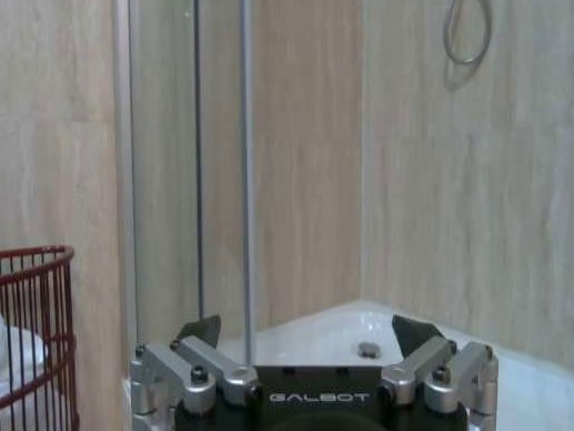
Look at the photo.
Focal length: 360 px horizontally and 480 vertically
Query: distance camera point x=304, y=160
I need it in m.
Result: 1.132 m from the camera.
Query: camera distance: point x=96, y=166 less than point x=487, y=264? Answer yes or no.
Result: Yes
Query: Are the camera and point x=33, y=412 more than 1 m apart? Answer yes or no.
Result: No
Query: how far is it point x=51, y=162 to point x=487, y=264
I need it in m.
Result: Best guess: 1.059 m.
Query: farther from camera: point x=51, y=162 or point x=284, y=59?
Result: Point x=284, y=59 sits farther back.
Query: Depth reading at point x=554, y=169, in m?
Result: The depth is 0.842 m.
Query: Please determine how far apart point x=96, y=166 and point x=304, y=160 are. I need it in m.
Result: They're about 0.588 m apart.
